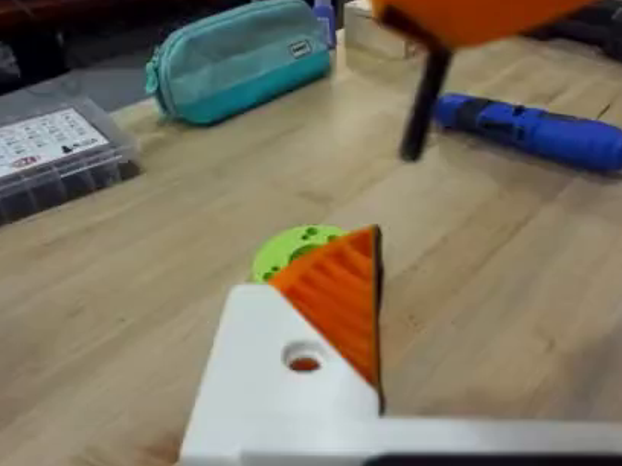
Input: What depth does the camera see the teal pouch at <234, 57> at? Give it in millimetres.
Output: 630 mm
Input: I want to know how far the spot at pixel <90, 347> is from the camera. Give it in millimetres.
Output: 383 mm
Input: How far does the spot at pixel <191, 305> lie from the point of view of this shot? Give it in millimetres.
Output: 409 mm
